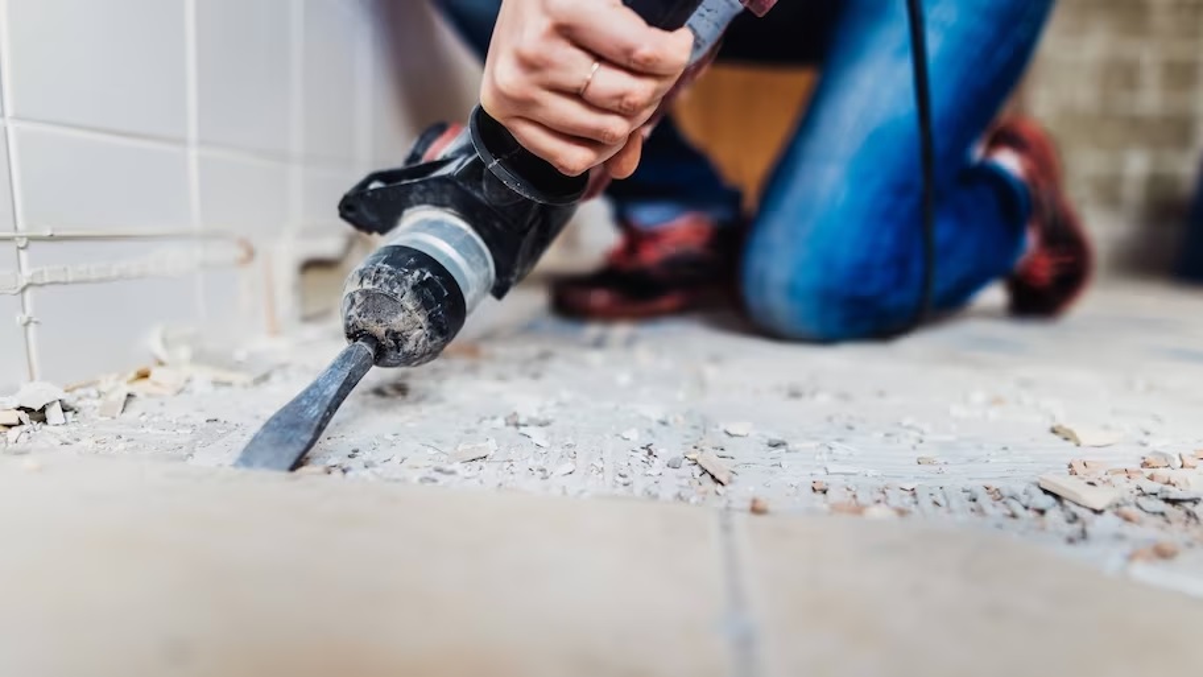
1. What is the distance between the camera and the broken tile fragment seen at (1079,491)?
0.373 metres
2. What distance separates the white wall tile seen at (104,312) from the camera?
0.479 metres
